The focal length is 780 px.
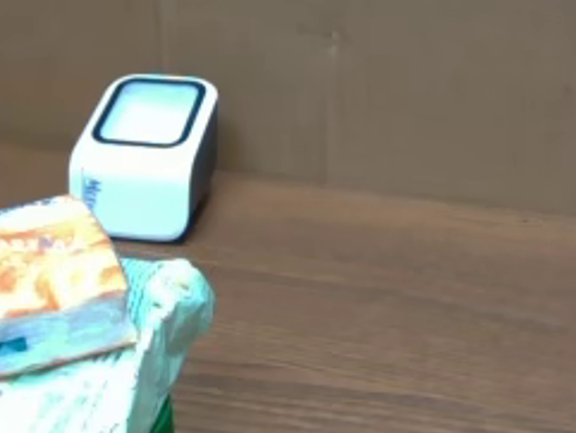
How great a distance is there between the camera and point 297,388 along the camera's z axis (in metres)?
0.41

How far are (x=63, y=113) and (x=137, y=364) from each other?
20.29 inches

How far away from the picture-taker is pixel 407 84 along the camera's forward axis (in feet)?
1.99

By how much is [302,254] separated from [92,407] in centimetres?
32.1

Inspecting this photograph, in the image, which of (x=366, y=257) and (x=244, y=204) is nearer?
(x=366, y=257)

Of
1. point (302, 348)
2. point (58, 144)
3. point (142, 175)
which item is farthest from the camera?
point (58, 144)

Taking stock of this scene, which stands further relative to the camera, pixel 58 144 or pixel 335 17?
pixel 58 144

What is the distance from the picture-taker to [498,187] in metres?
0.62

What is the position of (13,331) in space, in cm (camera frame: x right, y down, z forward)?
(-8.4, 3.5, 23.2)

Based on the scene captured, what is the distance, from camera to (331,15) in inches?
23.72

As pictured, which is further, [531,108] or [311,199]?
[311,199]

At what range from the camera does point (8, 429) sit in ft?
0.73

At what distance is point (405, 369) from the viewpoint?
0.43m

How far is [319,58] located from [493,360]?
0.29 m

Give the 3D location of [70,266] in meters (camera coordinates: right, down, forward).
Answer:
(-0.071, 0.016, 0.250)

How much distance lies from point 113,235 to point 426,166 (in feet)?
0.83

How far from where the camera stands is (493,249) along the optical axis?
0.56 meters

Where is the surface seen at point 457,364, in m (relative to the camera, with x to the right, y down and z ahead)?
(0.093, 0.082, 0.432)

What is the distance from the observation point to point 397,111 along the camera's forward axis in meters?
0.62

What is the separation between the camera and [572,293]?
0.51 m

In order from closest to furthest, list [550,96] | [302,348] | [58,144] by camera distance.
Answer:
[302,348], [550,96], [58,144]

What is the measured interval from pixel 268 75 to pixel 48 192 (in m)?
0.20

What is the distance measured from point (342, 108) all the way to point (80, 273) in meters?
0.41
